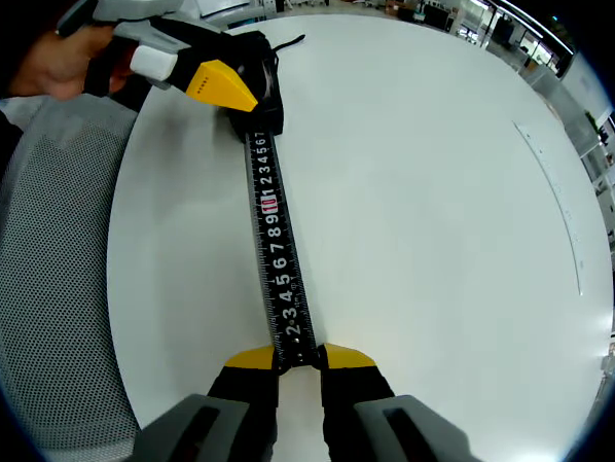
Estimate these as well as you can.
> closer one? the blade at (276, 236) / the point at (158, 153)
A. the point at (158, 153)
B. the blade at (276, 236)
B
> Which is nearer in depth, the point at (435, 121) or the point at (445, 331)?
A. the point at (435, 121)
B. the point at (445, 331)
B
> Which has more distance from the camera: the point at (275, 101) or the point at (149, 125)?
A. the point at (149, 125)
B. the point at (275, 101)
A
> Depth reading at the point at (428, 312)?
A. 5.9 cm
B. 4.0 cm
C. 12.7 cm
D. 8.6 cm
C
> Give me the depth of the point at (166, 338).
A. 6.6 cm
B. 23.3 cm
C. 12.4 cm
C
